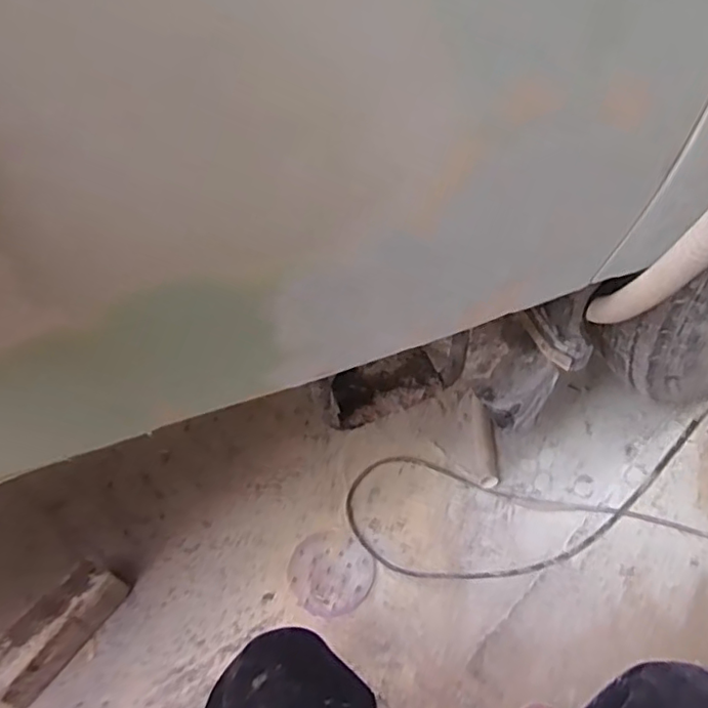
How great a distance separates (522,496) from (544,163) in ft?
2.372

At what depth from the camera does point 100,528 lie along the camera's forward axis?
1.173 meters

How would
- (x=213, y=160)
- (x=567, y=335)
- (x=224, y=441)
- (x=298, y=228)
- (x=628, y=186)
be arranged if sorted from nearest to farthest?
(x=213, y=160), (x=298, y=228), (x=628, y=186), (x=567, y=335), (x=224, y=441)

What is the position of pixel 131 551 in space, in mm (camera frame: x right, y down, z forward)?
(-398, 354, 1144)

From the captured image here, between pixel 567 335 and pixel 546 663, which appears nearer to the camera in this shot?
pixel 567 335

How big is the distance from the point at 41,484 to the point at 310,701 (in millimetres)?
803

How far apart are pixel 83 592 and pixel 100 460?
0.303 meters

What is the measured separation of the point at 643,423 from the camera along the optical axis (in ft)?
3.548

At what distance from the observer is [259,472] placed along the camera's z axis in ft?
3.884

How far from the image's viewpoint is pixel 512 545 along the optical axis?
995 millimetres

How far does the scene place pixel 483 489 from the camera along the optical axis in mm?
1055

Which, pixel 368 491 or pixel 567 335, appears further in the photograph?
pixel 368 491

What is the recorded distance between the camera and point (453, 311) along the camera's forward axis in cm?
57.1

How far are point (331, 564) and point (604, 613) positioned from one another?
0.431m

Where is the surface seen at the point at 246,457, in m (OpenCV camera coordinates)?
(-0.207, 0.200, 1.214)

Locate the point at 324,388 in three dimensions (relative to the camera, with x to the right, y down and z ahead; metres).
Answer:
(-0.031, 0.037, 0.659)

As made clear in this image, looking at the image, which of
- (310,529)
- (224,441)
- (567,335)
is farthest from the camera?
(224,441)

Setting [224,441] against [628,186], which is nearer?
[628,186]

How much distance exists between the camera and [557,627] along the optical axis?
91.8 cm

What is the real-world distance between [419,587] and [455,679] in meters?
0.141

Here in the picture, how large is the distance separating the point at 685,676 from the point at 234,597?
75.6 centimetres

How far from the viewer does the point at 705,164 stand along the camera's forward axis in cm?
48.7

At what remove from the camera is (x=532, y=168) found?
44.3cm
